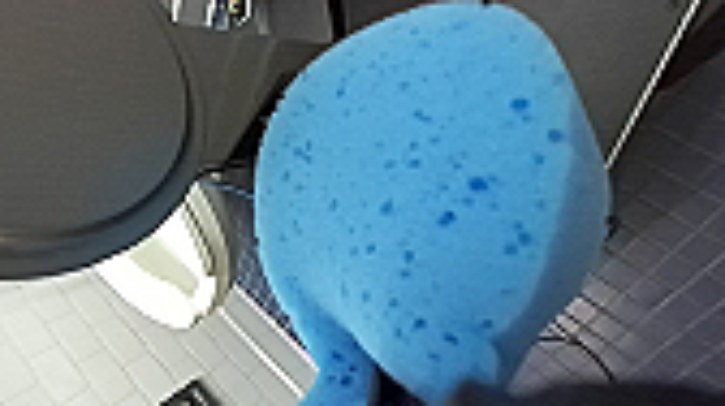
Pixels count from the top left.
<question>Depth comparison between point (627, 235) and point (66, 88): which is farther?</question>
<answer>Point (627, 235).</answer>
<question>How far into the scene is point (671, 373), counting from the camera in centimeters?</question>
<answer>65.5 centimetres.</answer>
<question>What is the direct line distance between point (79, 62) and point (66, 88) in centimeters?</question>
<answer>1.0 centimetres.</answer>
